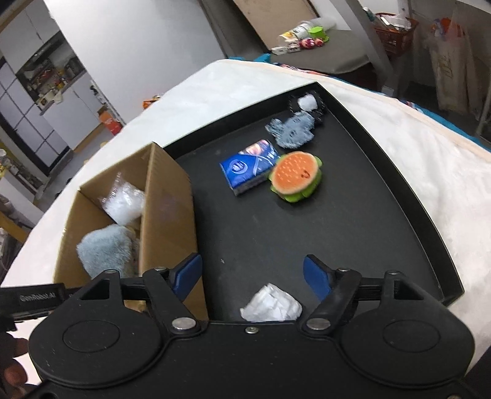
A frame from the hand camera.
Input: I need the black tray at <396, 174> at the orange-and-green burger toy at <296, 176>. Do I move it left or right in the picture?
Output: left
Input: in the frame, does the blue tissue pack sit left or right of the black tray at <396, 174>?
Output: left
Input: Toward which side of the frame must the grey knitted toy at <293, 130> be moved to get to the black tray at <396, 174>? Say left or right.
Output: right
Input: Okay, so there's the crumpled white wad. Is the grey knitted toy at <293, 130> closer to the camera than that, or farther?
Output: farther
